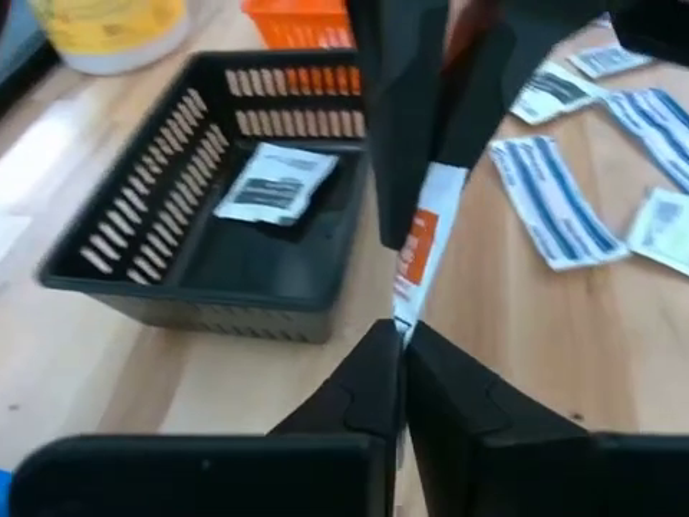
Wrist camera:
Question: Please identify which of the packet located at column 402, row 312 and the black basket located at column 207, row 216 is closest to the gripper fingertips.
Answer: The packet.

